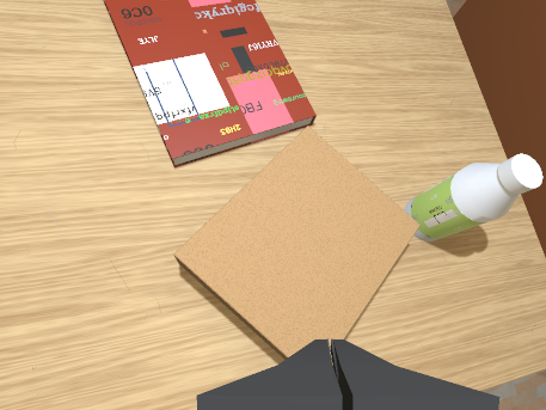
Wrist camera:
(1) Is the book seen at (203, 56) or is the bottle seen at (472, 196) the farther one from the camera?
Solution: Between the book seen at (203, 56) and the bottle seen at (472, 196), the greater distance from the camera belongs to the book.
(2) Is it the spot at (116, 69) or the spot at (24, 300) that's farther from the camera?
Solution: For the spot at (116, 69) versus the spot at (24, 300), the deeper object is the spot at (116, 69).
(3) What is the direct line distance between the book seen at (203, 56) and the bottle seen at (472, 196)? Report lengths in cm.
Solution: The distance separating the book seen at (203, 56) and the bottle seen at (472, 196) is roughly 30.5cm.
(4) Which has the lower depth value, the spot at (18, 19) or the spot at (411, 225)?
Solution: Of the spot at (18, 19) and the spot at (411, 225), the lower depth value goes to the spot at (411, 225).
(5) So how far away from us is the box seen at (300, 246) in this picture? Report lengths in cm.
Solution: From the look of it, the box seen at (300, 246) is 28.2cm from the camera.
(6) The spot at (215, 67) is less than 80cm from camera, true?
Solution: Yes
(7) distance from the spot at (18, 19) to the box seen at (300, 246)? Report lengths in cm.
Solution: Measured in 3D, the distance from the spot at (18, 19) to the box seen at (300, 246) is 37.1cm.
